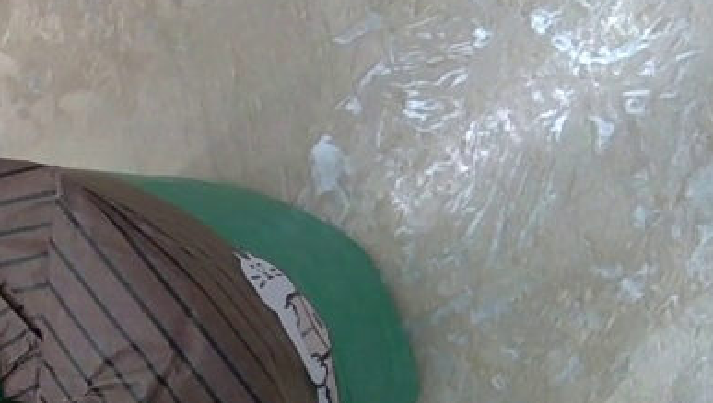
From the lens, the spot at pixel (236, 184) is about 24 centimeters away.
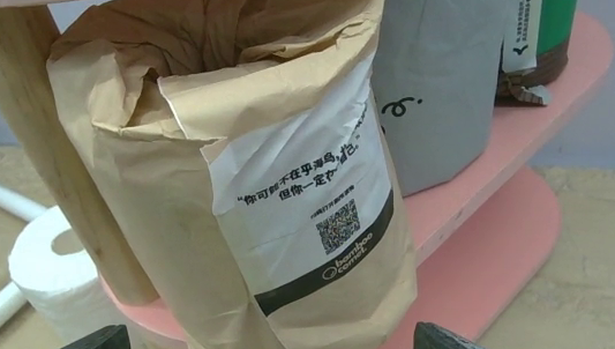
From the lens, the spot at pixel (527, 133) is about 30 centimeters away.
